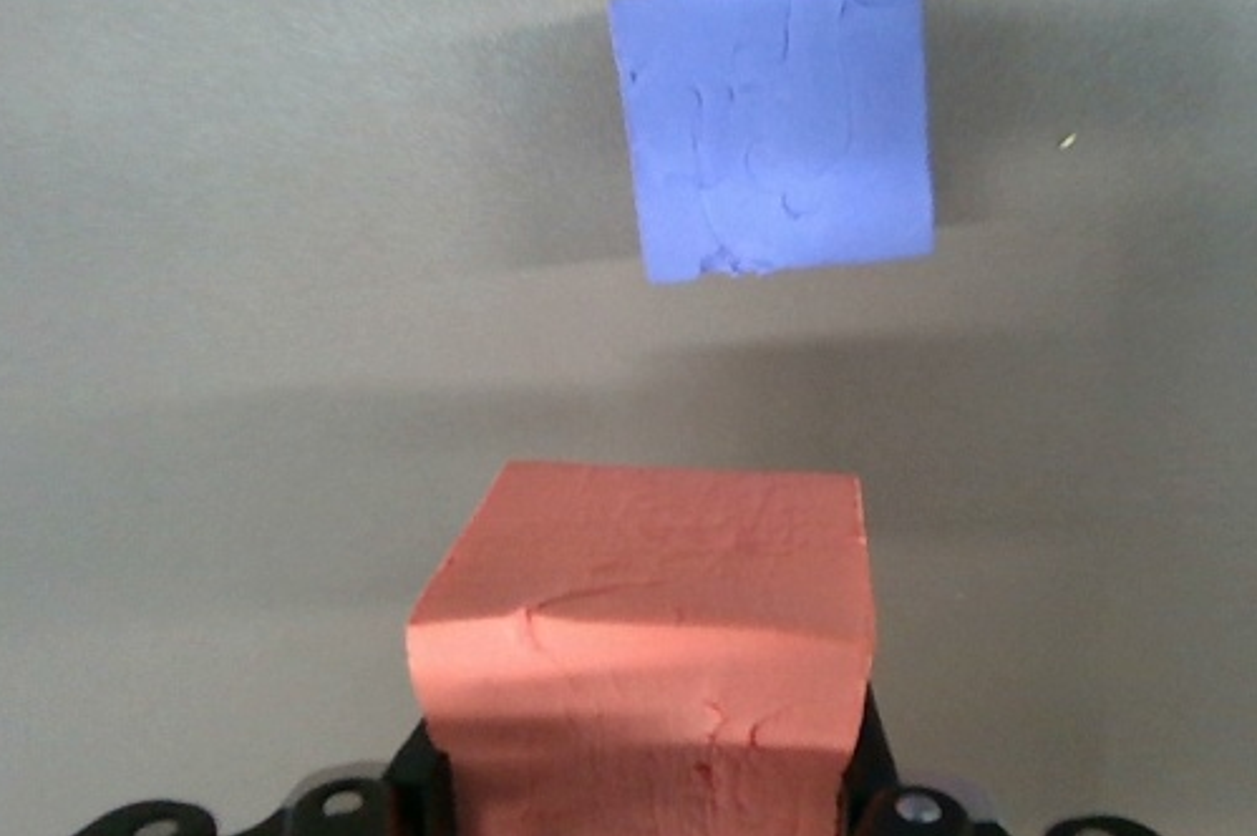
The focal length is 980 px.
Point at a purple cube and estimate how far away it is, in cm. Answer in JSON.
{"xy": [777, 117], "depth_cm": 19.5}
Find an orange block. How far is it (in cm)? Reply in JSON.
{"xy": [643, 603], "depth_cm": 13.1}
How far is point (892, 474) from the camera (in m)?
0.284
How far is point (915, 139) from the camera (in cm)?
19.8
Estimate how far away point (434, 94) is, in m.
0.248
